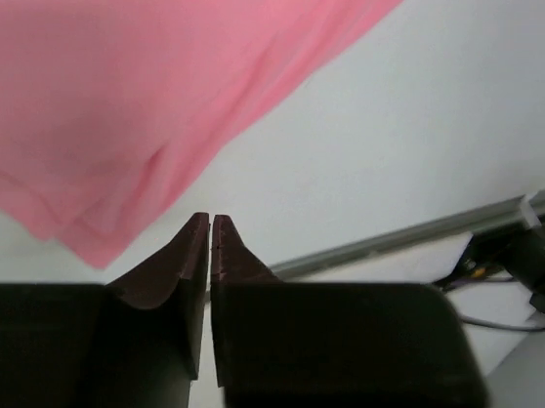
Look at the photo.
- How far the fingers are from the pink cloth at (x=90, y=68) in millimeters? Roughly is fine.
- Approximately 117mm.
